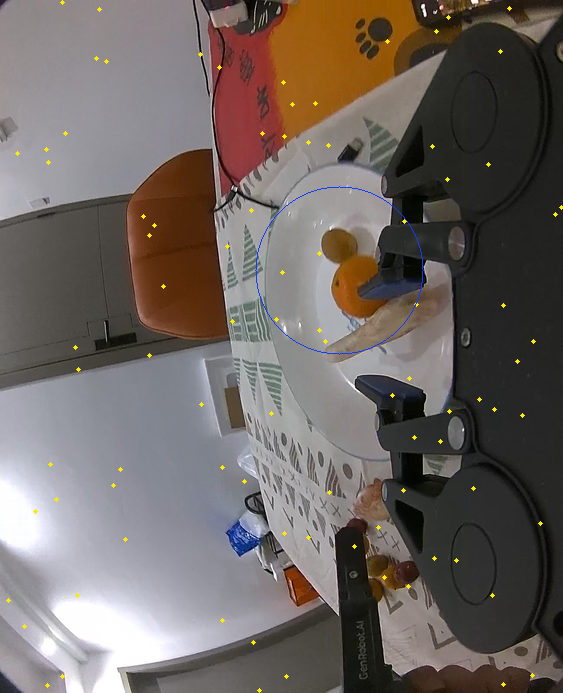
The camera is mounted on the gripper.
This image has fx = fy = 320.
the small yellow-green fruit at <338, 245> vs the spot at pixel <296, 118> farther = spot at pixel <296, 118>
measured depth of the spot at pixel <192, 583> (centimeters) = 170.2
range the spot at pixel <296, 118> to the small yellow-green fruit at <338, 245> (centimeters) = 16.3
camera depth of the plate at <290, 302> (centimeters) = 29.1
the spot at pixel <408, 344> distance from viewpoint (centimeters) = 20.2
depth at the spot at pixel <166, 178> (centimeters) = 68.5
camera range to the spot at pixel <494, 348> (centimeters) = 4.7
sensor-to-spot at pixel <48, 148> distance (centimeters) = 76.2
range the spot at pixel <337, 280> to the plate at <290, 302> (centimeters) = 9.2
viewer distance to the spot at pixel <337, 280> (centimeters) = 20.3
